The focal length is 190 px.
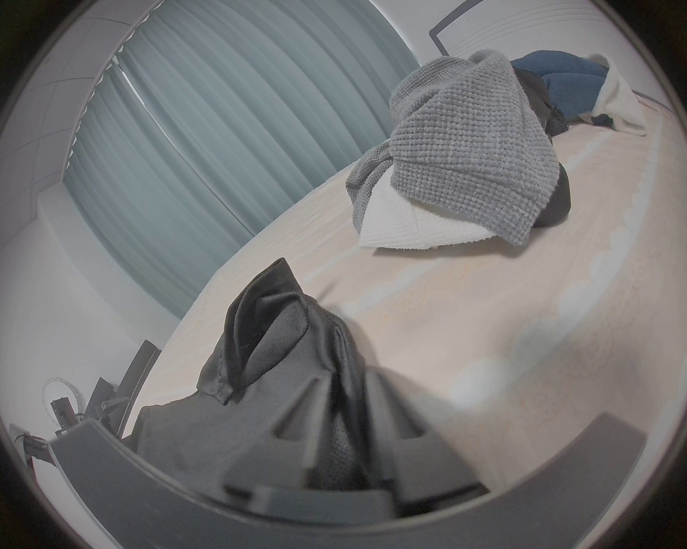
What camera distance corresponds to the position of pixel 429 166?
0.077 meters

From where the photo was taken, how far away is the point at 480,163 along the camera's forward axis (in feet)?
0.197

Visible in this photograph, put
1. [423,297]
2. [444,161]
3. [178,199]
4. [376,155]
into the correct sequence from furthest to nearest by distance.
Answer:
[178,199]
[376,155]
[423,297]
[444,161]

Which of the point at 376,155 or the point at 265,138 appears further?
the point at 265,138

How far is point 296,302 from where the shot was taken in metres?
0.118

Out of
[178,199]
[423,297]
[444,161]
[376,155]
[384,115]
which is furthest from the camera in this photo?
[178,199]

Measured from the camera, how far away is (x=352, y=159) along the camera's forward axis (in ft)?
3.664

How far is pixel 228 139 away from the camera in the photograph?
96.9cm

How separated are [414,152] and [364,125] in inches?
51.61

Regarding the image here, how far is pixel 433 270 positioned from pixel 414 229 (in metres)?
0.028

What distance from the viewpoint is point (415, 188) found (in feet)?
0.296

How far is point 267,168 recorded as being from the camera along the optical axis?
110.8cm

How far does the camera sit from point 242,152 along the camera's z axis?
103.0cm

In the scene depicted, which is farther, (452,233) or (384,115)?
(384,115)

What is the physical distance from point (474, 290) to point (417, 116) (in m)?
0.091

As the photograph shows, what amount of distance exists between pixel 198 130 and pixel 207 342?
1510 mm

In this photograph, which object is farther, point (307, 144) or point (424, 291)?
point (307, 144)

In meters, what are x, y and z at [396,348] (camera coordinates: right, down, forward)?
(0.027, 0.037, 0.088)

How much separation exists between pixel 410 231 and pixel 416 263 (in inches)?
0.96

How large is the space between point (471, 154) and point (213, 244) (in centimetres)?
177.6

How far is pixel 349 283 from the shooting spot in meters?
0.149

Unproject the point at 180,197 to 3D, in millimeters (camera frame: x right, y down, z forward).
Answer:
(-1320, -628, 1131)

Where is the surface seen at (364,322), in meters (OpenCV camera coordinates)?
(0.013, 0.029, 0.112)
